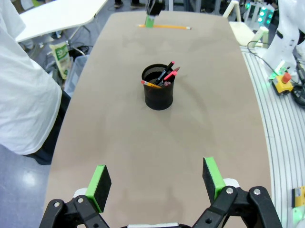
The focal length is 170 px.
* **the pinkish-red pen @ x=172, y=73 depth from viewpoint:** 39.5 centimetres.
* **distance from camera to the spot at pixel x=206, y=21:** 70.8 centimetres.
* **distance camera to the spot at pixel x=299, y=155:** 51.4 centimetres.
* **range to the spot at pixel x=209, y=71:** 55.2 centimetres.
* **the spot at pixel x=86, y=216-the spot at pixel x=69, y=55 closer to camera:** The spot at pixel x=86, y=216.
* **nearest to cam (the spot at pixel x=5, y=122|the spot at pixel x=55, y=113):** The spot at pixel x=5, y=122.
